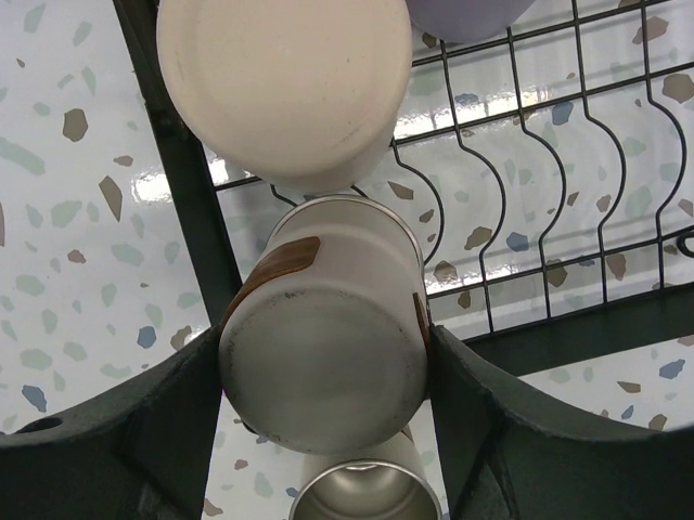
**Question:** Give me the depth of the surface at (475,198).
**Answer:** Approximately 25.9 centimetres

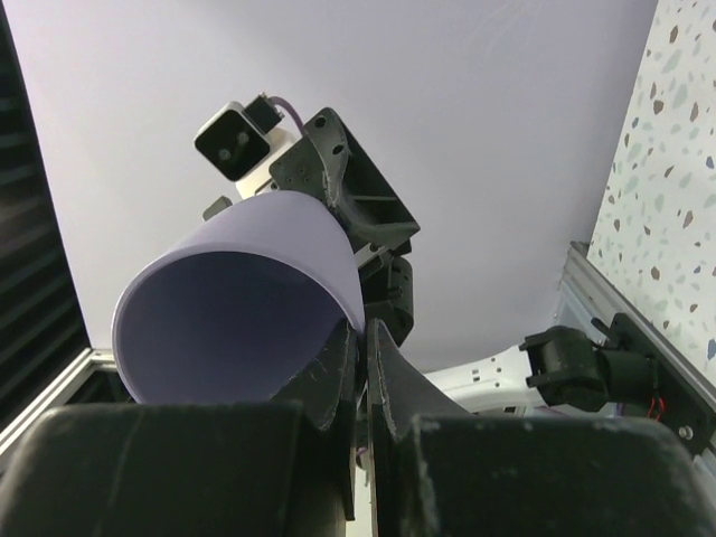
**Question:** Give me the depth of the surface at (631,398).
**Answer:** Approximately 50.3 centimetres

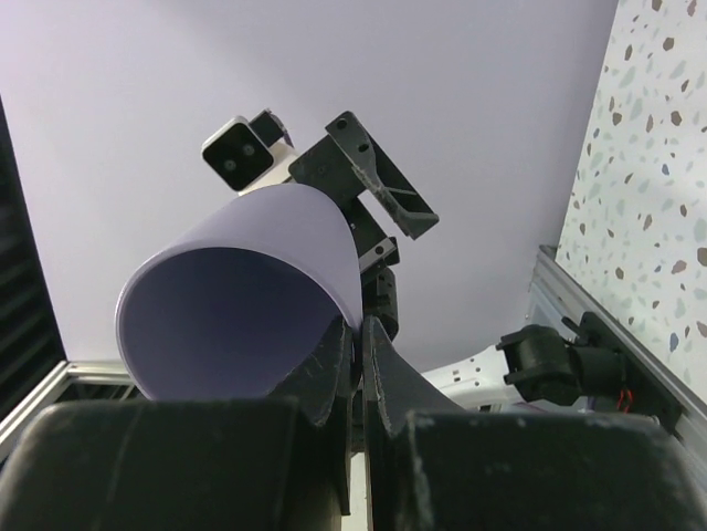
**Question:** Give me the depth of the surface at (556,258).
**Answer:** Approximately 74.9 centimetres

